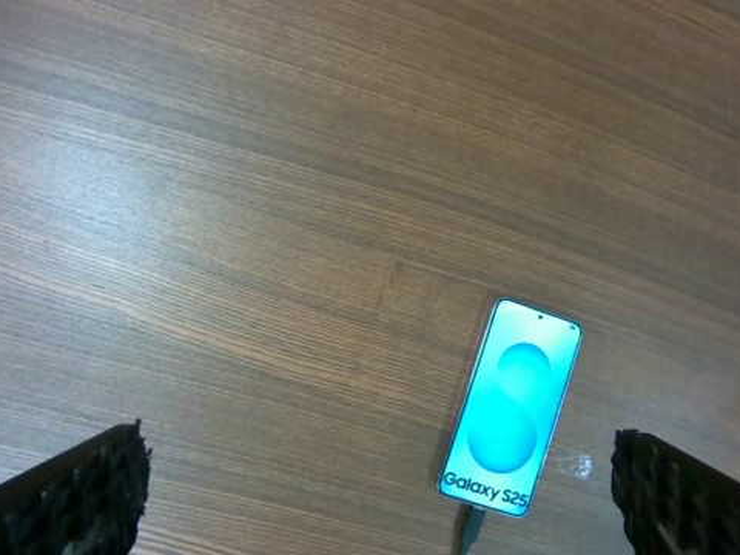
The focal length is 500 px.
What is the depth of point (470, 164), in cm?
37.2
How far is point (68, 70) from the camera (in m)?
0.335
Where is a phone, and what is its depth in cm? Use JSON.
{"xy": [531, 344], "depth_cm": 36.2}
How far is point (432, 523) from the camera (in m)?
0.354
